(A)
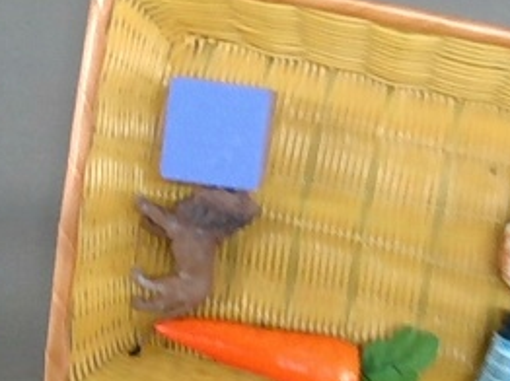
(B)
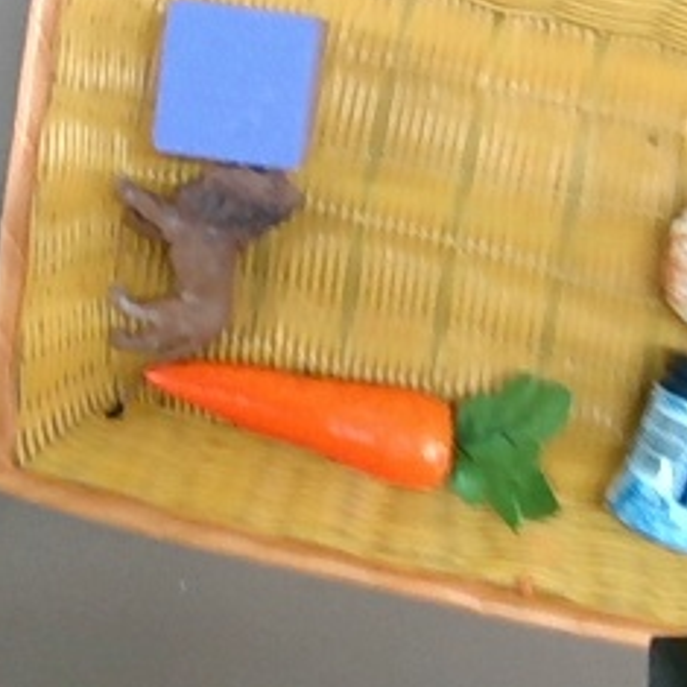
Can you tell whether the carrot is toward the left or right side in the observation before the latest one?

right

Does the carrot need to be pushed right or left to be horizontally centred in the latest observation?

left

